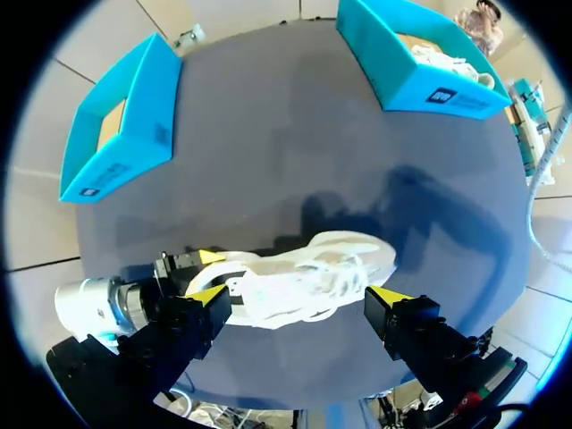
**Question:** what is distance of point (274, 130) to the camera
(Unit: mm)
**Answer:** 286

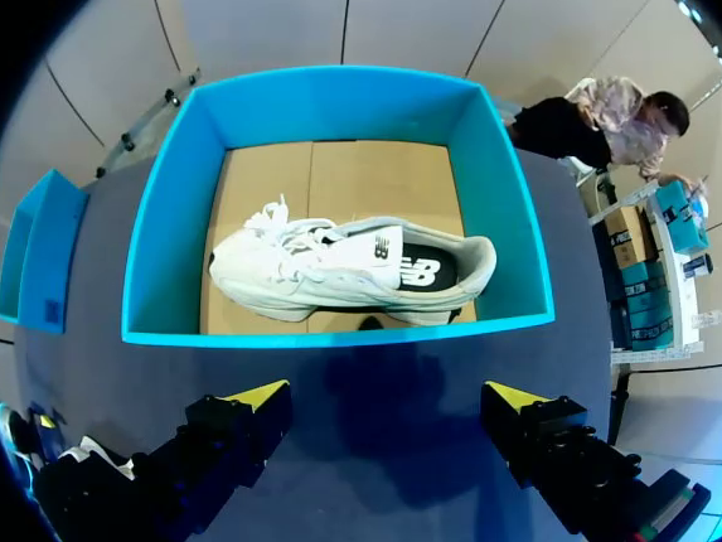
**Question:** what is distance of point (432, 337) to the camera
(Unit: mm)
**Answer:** 172

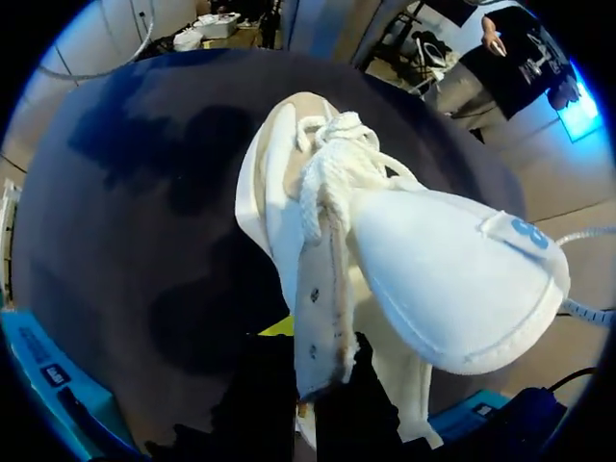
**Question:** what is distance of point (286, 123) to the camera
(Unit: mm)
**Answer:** 113

